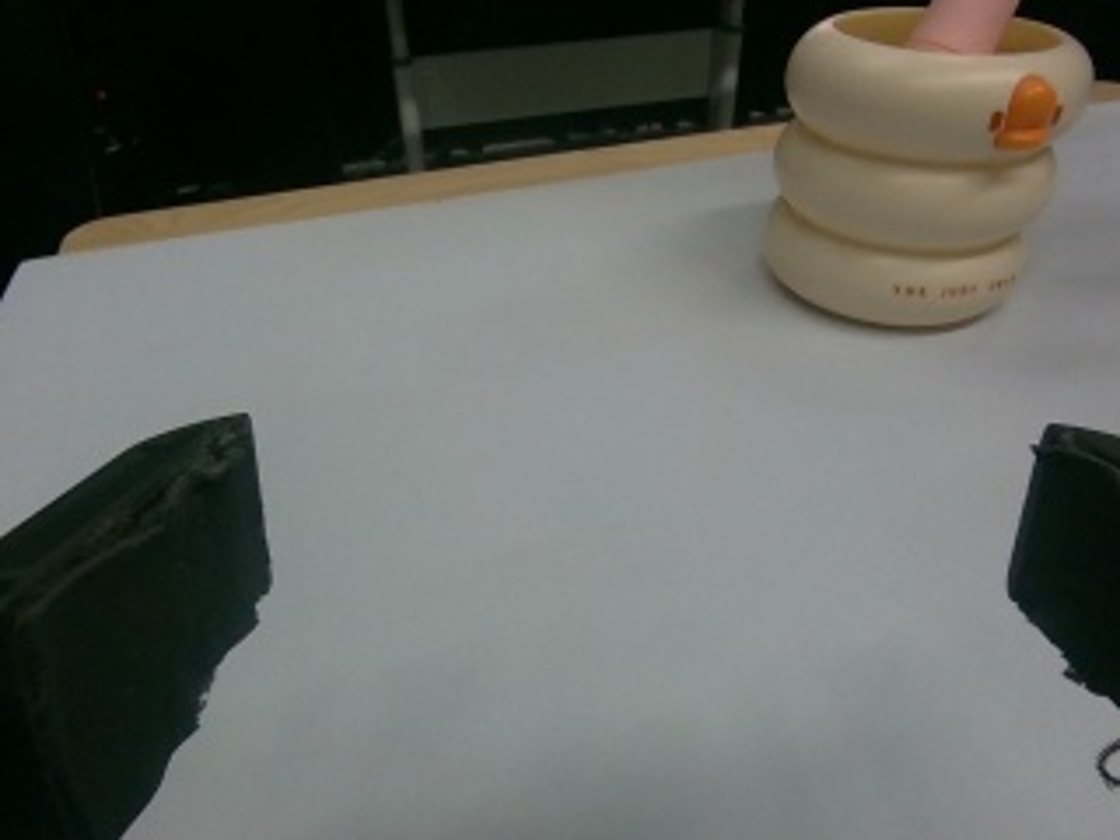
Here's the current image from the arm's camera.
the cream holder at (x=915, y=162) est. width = 0.097 m
